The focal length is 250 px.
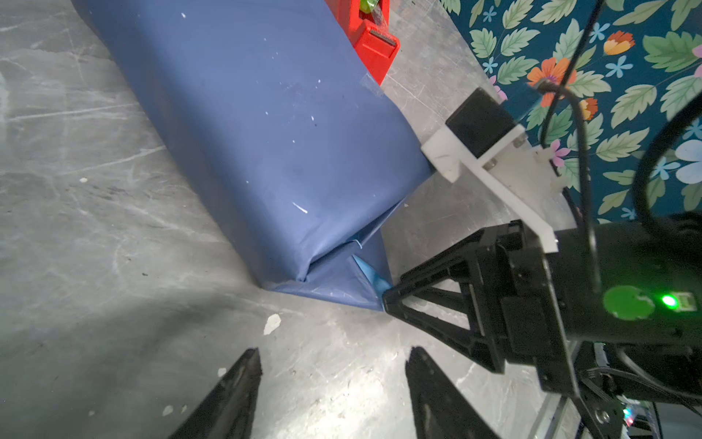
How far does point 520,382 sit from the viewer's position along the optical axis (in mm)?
252

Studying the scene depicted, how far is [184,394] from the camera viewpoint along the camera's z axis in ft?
0.427

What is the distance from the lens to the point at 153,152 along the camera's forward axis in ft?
0.549

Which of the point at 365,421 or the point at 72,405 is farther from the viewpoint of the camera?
the point at 365,421

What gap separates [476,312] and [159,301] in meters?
0.182

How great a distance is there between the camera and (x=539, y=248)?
4.53 inches

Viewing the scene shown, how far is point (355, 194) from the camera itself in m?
0.132

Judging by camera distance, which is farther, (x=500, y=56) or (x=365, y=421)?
(x=500, y=56)

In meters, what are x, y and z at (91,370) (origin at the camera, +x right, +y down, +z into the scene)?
(-0.119, 0.067, 0.118)

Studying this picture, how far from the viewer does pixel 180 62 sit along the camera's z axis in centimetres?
11.4

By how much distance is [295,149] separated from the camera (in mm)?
125

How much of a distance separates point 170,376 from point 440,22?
73.4 cm

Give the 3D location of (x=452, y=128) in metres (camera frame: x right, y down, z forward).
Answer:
(0.072, -0.054, 0.152)

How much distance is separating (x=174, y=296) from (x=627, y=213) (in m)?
0.761

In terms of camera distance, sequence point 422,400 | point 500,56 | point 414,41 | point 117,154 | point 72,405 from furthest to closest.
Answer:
1. point 500,56
2. point 414,41
3. point 117,154
4. point 72,405
5. point 422,400

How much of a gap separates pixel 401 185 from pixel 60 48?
243mm

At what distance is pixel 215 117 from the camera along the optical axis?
0.371 feet

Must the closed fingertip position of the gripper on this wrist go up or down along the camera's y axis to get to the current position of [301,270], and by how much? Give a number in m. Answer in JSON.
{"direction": "up", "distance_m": 0.031}

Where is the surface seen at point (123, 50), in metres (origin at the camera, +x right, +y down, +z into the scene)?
(-0.118, -0.088, 0.135)

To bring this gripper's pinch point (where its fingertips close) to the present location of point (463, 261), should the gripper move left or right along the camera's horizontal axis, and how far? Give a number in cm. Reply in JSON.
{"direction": "right", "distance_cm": 7.6}

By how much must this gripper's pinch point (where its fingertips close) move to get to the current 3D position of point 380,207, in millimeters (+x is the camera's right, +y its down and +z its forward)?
(25, -58, 46)

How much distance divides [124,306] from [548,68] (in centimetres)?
78.2

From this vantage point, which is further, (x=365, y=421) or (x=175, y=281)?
(x=365, y=421)

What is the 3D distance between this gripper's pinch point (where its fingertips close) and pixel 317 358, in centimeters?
8.4

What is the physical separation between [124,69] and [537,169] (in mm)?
254

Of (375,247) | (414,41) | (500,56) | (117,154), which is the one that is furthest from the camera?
(500,56)

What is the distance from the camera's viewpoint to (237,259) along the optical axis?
0.167m
